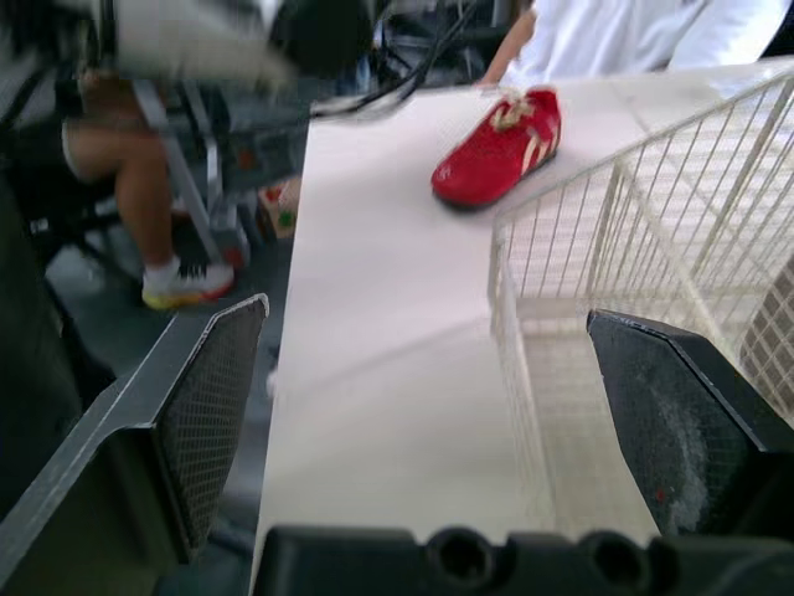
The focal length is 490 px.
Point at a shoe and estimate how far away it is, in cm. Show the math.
Location: (516, 137)
Edges: (478, 126), (525, 174)
Size in the image = √((525 - 478)² + (174 - 126)²) = 67 px
Physical size ≈ 6.4 cm
Depth = focal length · physical size / size in the image = 490 · 6.4 / 67 = 46.8 cm
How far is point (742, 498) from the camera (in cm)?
6.1
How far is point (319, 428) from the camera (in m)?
0.31
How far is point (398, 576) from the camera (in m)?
0.04
